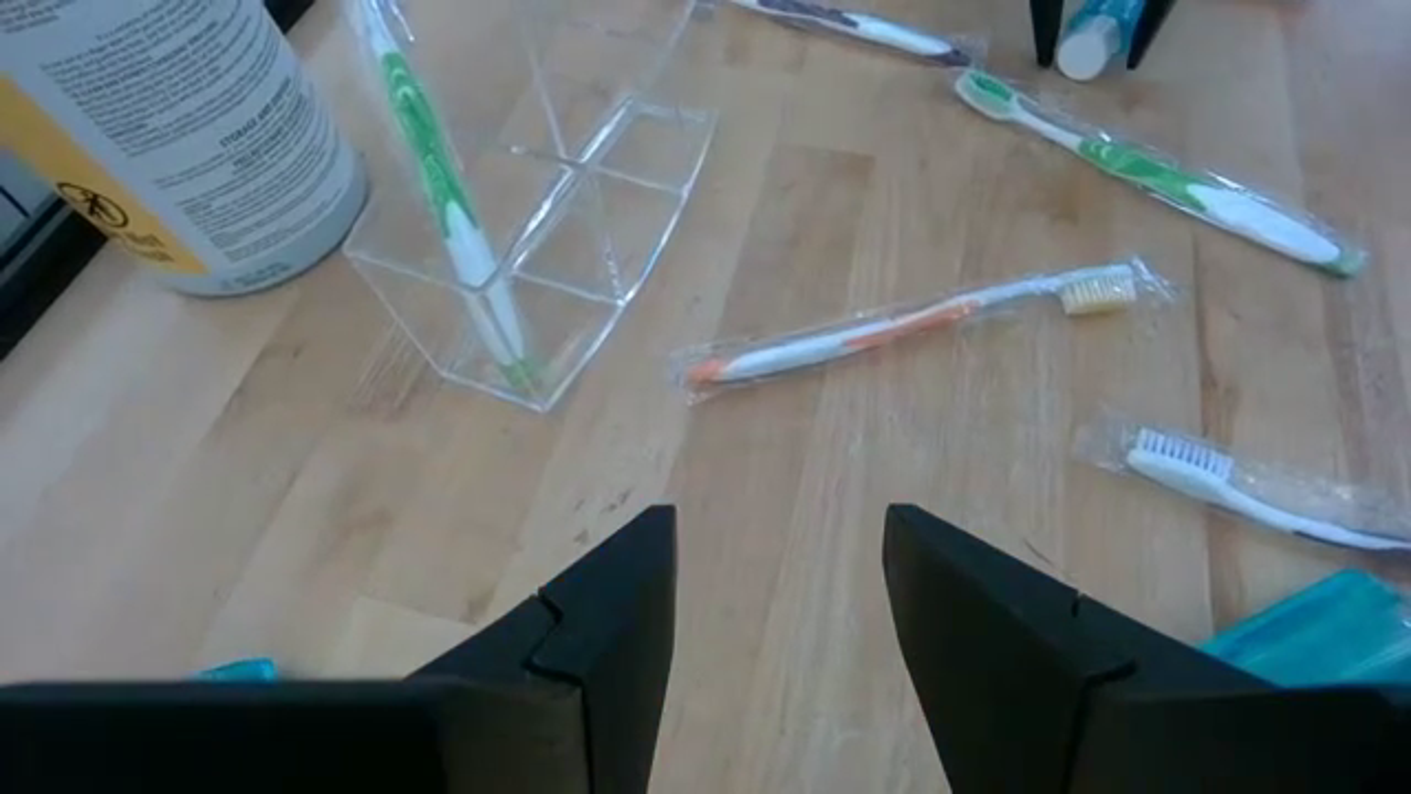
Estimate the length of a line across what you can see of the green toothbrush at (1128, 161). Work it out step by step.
Actual span ≈ 18.5 cm
Endpoints: (955, 84), (1360, 266)
Apparent span = √((1360 − 955)² + (266 − 84)²) = 444 px
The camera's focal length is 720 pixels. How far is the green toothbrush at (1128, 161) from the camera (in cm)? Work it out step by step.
Depth = focal length × actual span / apparent span = 720 × 18.5 / 444 = 30.0 cm
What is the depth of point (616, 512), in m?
0.259
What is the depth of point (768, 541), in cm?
25.1
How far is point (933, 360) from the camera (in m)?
0.282
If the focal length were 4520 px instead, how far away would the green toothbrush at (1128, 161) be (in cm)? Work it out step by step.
Depth = focal length × actual span / apparent span = 4520 × 18.5 / 444 = 188.3 cm
